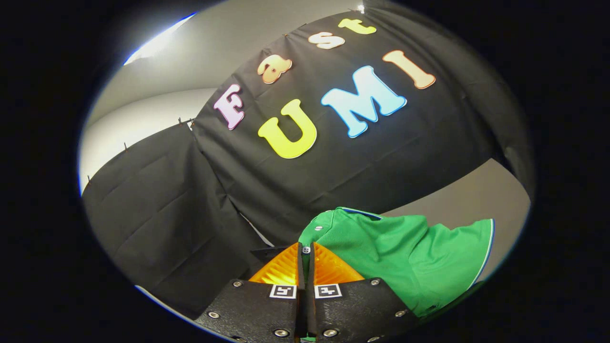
Q: Camera distance of the surface at (x=235, y=141)?
(A) 8 in
(B) 77 in
(C) 17 in
(D) 36 in
A: D
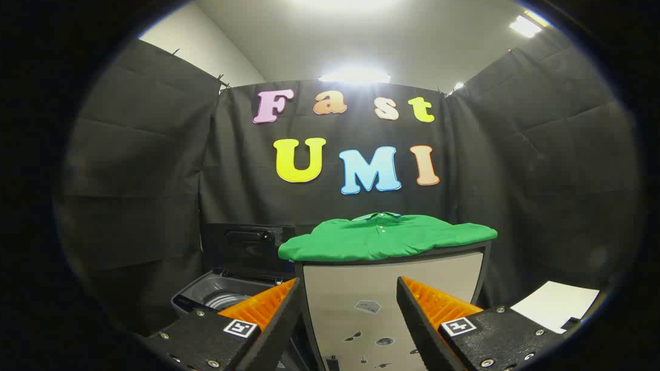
Q: Camera distance of the green shirt located at (x=385, y=237)?
(A) 15 in
(B) 22 in
(C) 51 in
(D) 34 in
A: A
